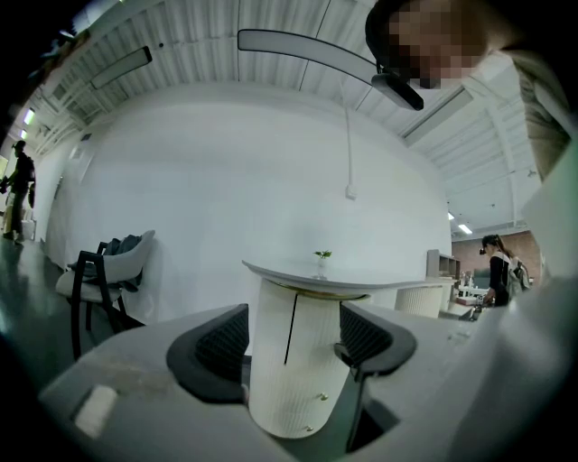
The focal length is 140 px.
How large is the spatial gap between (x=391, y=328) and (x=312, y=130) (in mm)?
1375

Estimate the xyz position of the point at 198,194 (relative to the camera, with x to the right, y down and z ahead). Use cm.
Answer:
(-62.0, -25.4, 77.9)

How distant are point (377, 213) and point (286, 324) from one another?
109.5 centimetres

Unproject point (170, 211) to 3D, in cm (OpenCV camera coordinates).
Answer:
(-81.2, -14.2, 72.4)

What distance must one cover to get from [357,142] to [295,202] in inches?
37.39

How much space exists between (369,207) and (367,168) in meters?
0.387

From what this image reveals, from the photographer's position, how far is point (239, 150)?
87.9cm

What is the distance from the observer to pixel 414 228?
1118mm

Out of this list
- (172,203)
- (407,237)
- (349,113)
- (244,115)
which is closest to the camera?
(172,203)

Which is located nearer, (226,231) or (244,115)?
(226,231)

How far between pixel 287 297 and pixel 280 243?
0.519m

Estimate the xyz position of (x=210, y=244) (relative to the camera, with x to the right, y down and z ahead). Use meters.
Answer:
(-0.494, 0.074, 0.755)

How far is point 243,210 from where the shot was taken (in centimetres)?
82.3

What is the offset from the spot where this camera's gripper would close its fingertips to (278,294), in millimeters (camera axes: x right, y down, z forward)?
(-44, 111, 232)

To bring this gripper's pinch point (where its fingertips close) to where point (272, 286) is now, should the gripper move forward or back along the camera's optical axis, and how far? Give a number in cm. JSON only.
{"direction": "forward", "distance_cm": 24.3}

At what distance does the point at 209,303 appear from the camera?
0.702m

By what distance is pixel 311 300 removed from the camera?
0.989 feet

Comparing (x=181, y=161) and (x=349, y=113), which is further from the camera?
(x=349, y=113)

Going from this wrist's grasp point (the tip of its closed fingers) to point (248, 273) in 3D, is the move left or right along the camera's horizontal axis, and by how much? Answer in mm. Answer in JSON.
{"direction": "left", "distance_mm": 267}

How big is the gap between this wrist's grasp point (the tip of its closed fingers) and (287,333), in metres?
0.294

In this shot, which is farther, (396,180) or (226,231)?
(396,180)

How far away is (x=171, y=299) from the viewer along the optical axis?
651 mm

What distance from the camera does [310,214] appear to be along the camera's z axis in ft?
2.965

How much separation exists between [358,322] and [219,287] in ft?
2.793

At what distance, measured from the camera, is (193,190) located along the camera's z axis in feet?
2.546

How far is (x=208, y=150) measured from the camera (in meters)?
0.833

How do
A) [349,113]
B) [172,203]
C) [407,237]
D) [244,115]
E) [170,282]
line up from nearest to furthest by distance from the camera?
1. [170,282]
2. [172,203]
3. [244,115]
4. [407,237]
5. [349,113]
